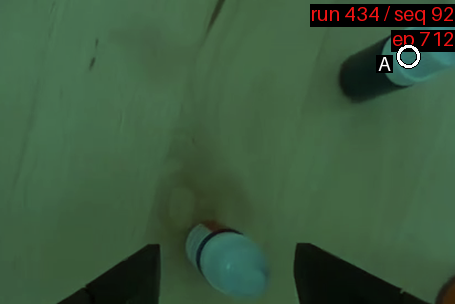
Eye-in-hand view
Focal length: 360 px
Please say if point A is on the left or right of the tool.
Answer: right
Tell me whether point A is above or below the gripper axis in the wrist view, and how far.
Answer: 59 mm up
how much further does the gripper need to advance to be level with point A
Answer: 21 mm
